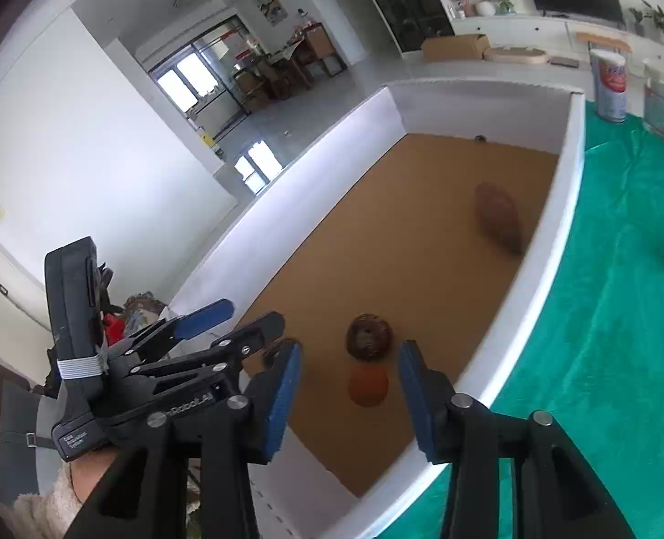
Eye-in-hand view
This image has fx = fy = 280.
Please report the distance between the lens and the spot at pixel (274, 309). 32 centimeters
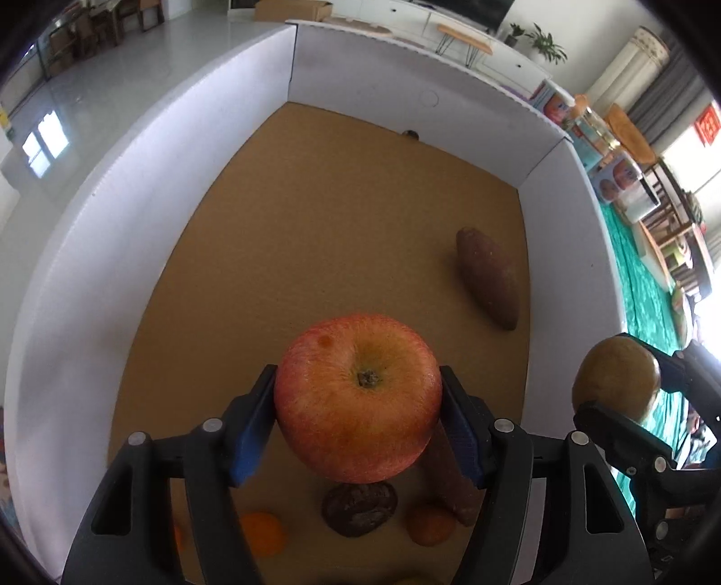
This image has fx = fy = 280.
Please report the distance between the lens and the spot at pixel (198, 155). 14 centimeters
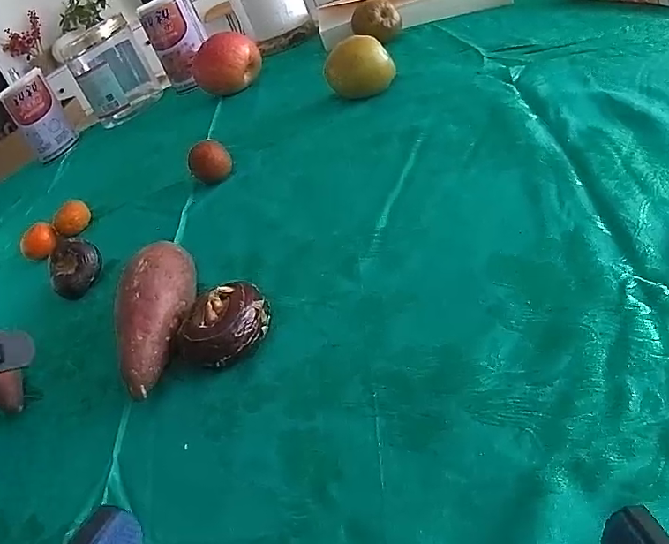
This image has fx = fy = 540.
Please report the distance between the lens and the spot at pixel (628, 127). 28 centimeters
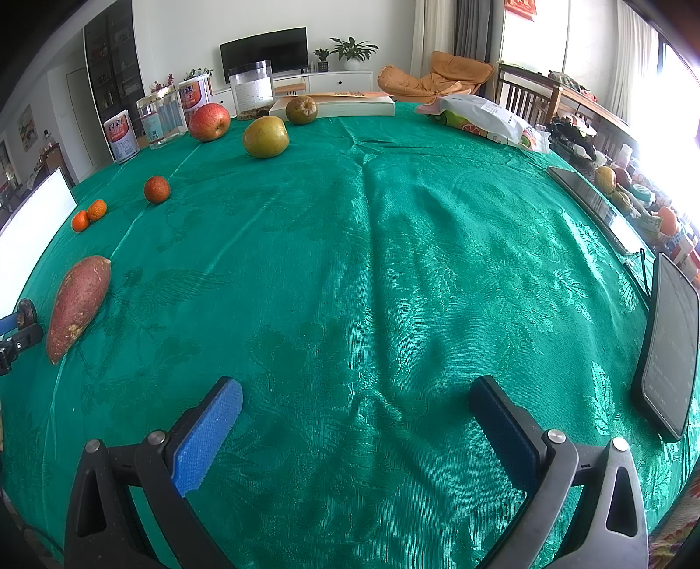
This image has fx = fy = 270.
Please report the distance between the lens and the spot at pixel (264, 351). 12 centimeters
